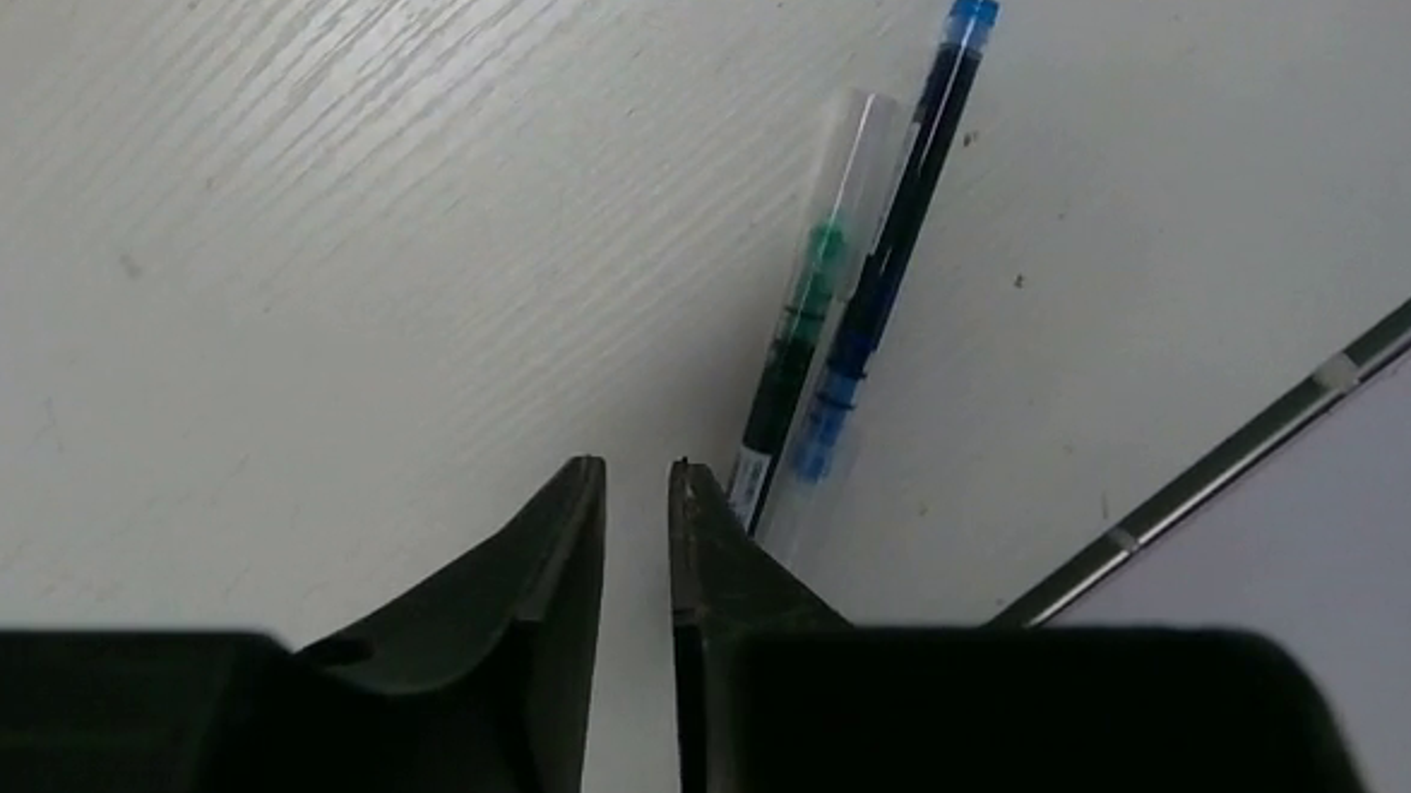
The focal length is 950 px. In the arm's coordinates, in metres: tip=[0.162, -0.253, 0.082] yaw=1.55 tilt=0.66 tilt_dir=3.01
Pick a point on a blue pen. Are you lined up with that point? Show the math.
Blue pen: at (861, 330)
Going straight down, the gripper lands at: (622, 377)
Gap right in the picture ~ 0.055 m
Gap up in the picture ~ 0.011 m
Picture right, in the arm's axes = (cos(yaw), sin(yaw)) = (cos(1.55), sin(1.55)) = (0.021, 1.000)
Picture up, in the arm's axes = (-sin(yaw), cos(yaw)) = (-1.000, 0.021)
Move = gap right * picture right + gap up * picture up = 0.055 * (0.021, 1.000) + 0.011 * (-1.000, 0.021) = (-0.010, 0.055) m
Goal = tip + move = (0.162, -0.253) + (-0.010, 0.055) = (0.152, -0.198) m
Distance to move = sqrt((-0.010)**2 + 0.055**2) = 0.056 m
Lined up (within 0.02 m)? 0.056 >= 0.02, so no
